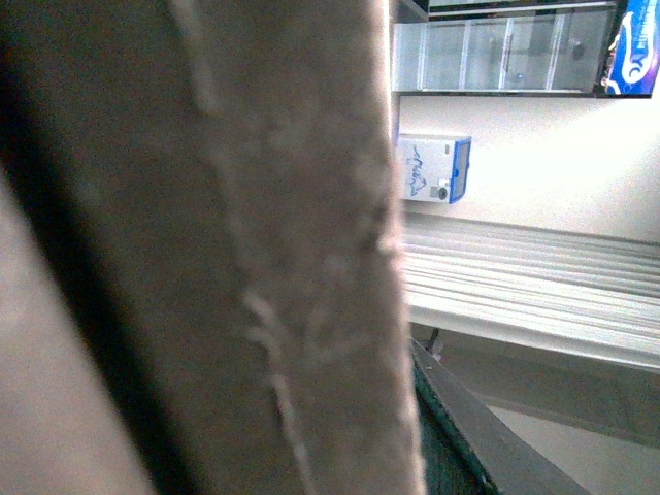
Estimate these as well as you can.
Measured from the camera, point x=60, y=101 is two inches away.
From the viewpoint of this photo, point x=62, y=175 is two inches away.
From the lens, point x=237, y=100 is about two inches away.
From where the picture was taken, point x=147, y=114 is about two inches away.
